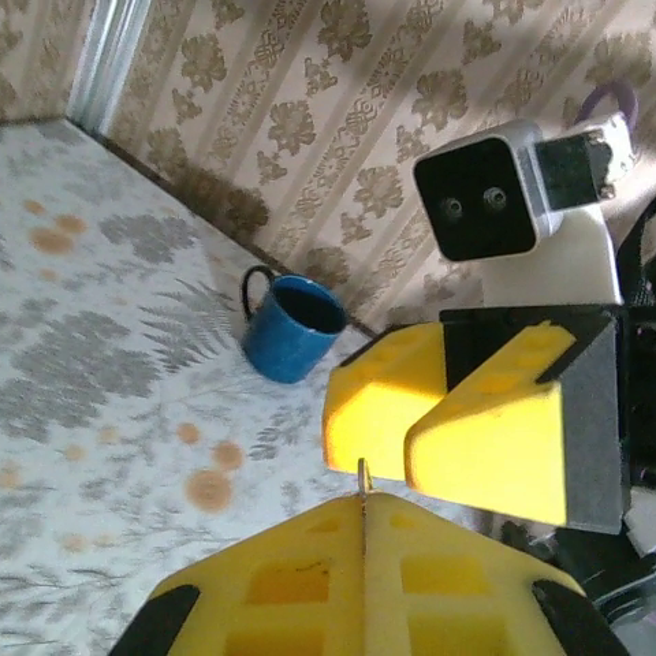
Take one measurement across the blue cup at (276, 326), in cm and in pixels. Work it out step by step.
Actual size ≈ 10.9 cm
Edges: (251, 363), (309, 280)
Size in the image = √((309 − 251)² + (363 − 280)²) = 101 px
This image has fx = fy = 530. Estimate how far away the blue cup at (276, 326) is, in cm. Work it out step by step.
Distance from the camera = focal length × actual size / size in the image = 530 × 10.9 / 101 = 57.2 cm
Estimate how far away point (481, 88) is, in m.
0.61
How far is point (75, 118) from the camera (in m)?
0.73
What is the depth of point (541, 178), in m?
0.17
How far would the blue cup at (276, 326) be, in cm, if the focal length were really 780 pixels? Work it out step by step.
Distance from the camera = focal length × actual size / size in the image = 780 × 10.9 / 101 = 84.2 cm
